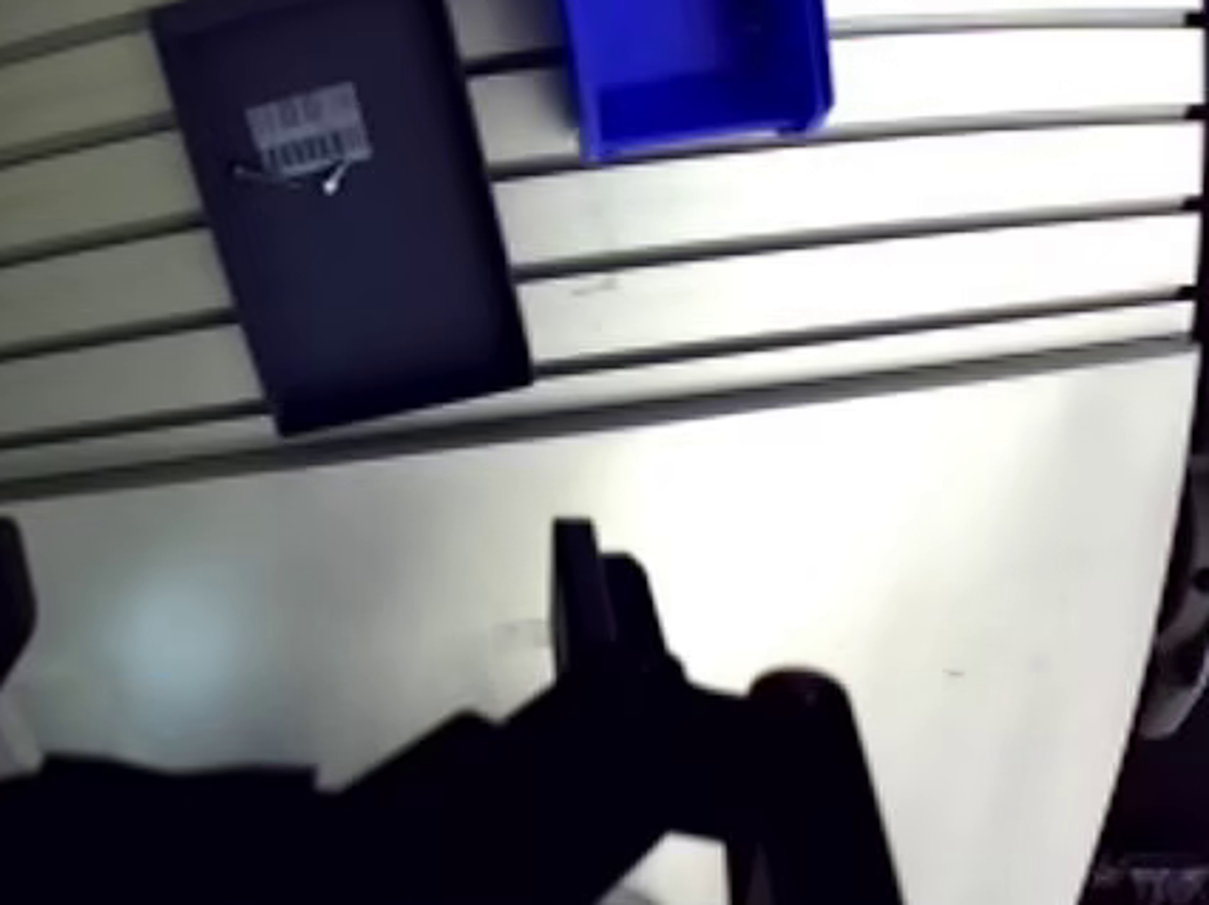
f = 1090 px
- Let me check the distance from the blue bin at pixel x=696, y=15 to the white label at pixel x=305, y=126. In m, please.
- around 0.183 m
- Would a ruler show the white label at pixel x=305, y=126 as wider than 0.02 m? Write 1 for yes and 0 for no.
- 1
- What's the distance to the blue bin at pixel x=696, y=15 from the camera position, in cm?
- around 45.6 cm
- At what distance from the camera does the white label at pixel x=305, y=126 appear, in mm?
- around 476 mm
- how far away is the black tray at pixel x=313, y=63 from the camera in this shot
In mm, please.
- around 465 mm
